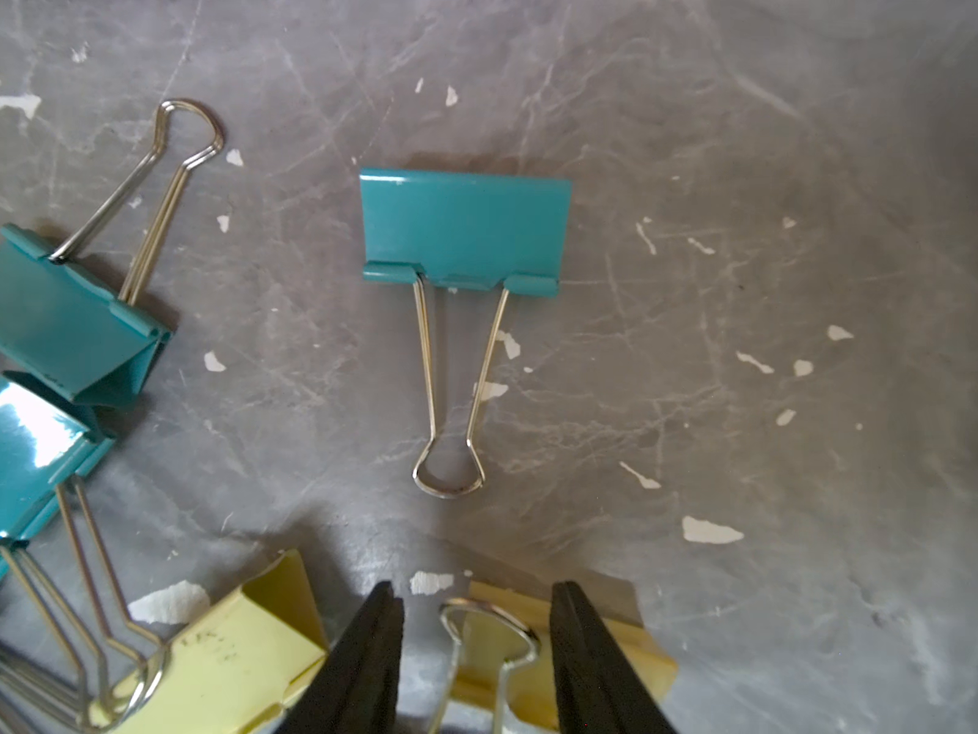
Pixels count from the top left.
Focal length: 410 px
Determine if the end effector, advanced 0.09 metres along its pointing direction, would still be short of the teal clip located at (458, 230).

No

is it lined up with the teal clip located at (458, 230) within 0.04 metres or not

No

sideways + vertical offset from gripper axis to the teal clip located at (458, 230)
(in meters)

left by 0.003, then up by 0.071

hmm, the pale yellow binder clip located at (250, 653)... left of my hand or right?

left

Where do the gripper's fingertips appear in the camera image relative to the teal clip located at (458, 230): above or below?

Below

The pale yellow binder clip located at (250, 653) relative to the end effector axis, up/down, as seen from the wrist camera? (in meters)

down by 0.015

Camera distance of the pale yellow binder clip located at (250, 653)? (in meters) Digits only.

0.100

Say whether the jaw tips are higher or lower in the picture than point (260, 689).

Higher

